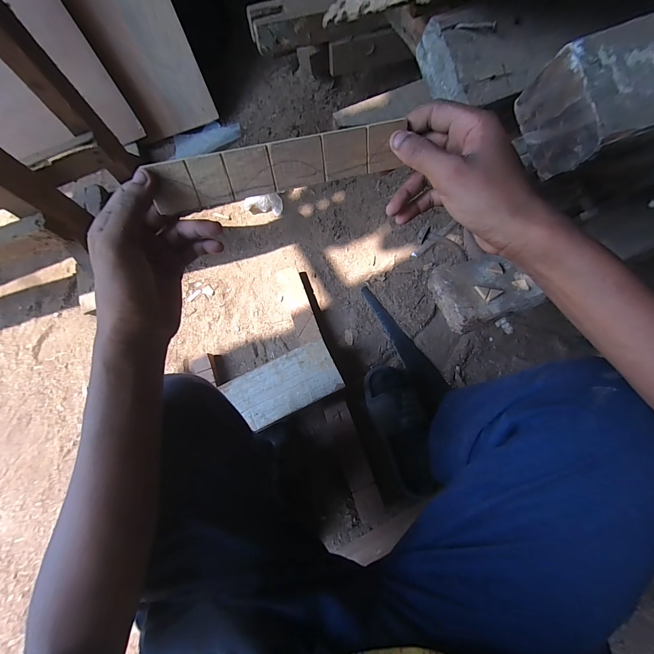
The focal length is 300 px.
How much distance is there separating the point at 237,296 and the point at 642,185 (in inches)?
29.14

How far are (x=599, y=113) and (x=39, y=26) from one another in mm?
1070

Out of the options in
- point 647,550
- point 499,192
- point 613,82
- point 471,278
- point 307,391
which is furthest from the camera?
point 307,391

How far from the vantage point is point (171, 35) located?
0.769 meters

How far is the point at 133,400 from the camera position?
0.752ft

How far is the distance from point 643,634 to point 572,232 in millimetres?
828

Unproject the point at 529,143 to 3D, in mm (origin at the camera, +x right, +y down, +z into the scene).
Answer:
(226, -204, 338)

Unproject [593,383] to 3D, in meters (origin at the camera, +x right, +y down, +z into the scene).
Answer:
(0.198, 0.042, 0.226)

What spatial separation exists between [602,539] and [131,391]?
14.32 inches

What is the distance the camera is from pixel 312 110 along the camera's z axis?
87.4 centimetres

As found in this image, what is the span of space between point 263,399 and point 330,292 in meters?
0.307

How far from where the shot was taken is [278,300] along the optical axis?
76.0cm

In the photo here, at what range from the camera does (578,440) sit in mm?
220

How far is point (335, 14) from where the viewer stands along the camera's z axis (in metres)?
0.448

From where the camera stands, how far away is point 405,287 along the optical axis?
740mm

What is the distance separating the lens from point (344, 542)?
0.604 meters

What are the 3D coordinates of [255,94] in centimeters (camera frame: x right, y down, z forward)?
(-22.0, -71.6, 93.4)

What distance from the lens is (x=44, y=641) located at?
20.6 centimetres

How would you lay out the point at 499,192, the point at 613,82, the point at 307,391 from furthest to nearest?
the point at 307,391 → the point at 613,82 → the point at 499,192

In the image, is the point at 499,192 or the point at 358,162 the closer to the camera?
the point at 499,192

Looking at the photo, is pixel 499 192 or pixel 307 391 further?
pixel 307 391

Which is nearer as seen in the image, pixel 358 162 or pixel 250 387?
pixel 358 162

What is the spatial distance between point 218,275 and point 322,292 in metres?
0.269
